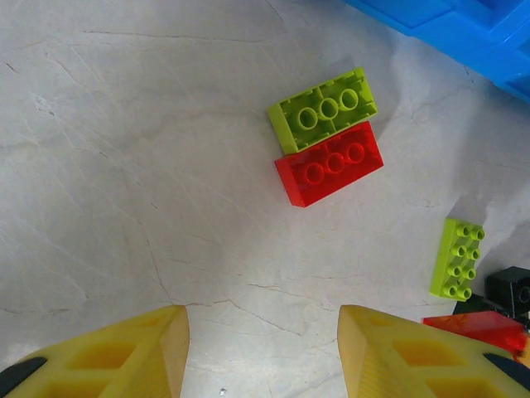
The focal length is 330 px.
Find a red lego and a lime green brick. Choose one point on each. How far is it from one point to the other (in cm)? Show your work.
Red lego: pixel (317, 172), depth: about 20.1 cm
Lime green brick: pixel (328, 108), depth: about 20.4 cm
Gap in the image plane: about 4.1 cm
Depth gap = 20.4 - 20.1 = 0.3 cm
Total distance = sqrt(gap in the image plane^2 + depth gap^2) = sqrt(4.1^2 + 0.3^2) = 4.1 cm
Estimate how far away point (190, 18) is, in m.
0.190
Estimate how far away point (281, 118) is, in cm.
19.1
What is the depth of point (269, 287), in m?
0.217
